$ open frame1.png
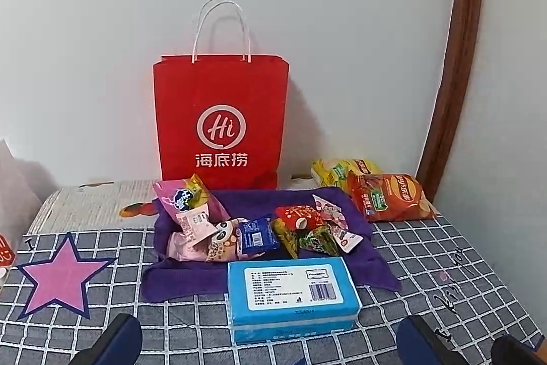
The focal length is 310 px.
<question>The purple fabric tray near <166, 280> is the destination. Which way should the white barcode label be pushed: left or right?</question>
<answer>Left.</answer>
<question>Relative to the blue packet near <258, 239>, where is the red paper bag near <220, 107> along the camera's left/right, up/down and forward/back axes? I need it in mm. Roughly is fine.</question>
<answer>Left by 69 mm / up by 219 mm / forward by 50 mm.</answer>
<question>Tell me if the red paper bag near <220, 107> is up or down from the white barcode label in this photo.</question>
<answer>Up.</answer>
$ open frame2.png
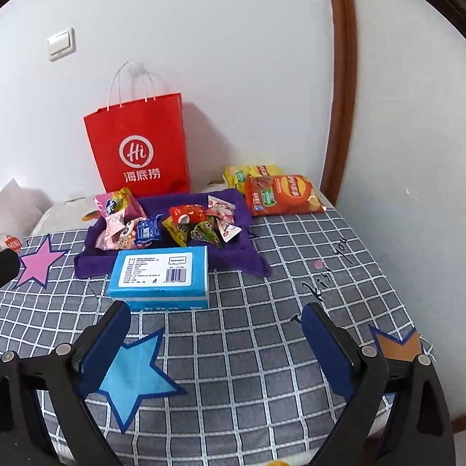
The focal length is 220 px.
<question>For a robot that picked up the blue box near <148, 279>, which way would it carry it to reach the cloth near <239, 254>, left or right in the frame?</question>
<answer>Right.</answer>
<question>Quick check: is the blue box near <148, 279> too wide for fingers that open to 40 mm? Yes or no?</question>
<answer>Yes.</answer>
